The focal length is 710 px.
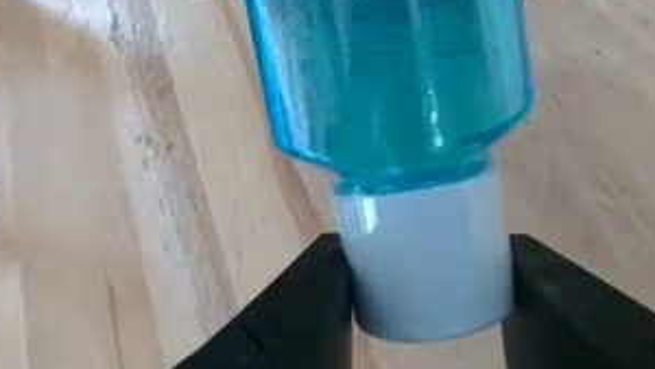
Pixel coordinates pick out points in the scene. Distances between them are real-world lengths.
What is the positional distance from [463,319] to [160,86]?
0.292 metres

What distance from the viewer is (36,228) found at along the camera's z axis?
395 millimetres

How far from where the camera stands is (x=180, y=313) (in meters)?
0.296

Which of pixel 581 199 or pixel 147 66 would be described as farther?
pixel 147 66

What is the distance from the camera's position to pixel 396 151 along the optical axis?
0.084 m

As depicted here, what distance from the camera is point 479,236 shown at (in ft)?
0.287

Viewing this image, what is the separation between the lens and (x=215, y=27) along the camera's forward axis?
0.338 metres

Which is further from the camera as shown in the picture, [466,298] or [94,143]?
[94,143]

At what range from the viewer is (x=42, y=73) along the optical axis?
0.450m

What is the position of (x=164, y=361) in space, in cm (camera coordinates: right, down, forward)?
(-6.6, 7.2, 29.5)

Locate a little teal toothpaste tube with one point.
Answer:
[383, 51]

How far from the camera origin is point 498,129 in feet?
0.279

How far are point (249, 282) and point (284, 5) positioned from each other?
20.0cm

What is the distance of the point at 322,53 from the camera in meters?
0.084

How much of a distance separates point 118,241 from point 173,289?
0.053 meters

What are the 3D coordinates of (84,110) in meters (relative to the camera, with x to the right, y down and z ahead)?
(-0.137, -0.042, 0.400)

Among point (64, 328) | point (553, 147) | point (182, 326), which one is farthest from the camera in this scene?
point (64, 328)

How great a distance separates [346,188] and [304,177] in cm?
18.1
